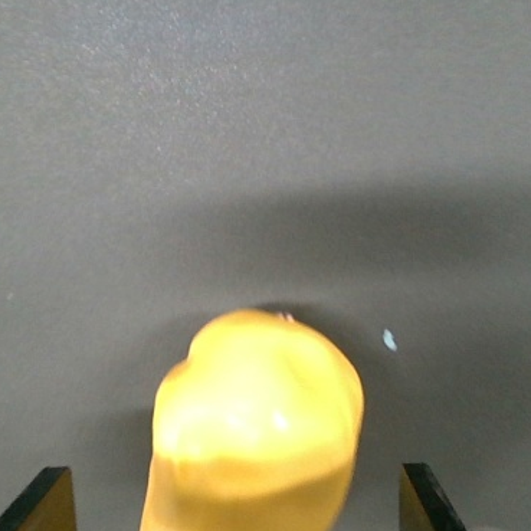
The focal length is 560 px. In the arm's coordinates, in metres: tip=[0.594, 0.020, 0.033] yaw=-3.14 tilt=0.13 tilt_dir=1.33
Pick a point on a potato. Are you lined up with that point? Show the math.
Potato: pixel (253, 459)
Spot straight below the gripper: (238, 501)
Gap right in the picture ≈ 0.006 m
Gap up in the picture ≈ 0.021 m
Picture right, in the arm's axes = (cos(yaw), sin(yaw)) = (cos(-3.14), sin(-3.14)) = (-1.000, -0.002)
Picture up, in the arm's axes = (-sin(yaw), cos(yaw)) = (0.002, -1.000)
Move = gap right × picture right + gap up × picture up = 0.006 × (-1.000, -0.002) + 0.021 × (0.002, -1.000) = (-0.006, -0.021) m
Target = tip + move = (0.594, 0.020) + (-0.006, -0.021) = (0.588, -0.001) m
Distance to move = √((-0.006)² + (-0.021)²) = 0.022 m
Lined up (within 0.02 m)? 0.022 ≥ 0.02, so no
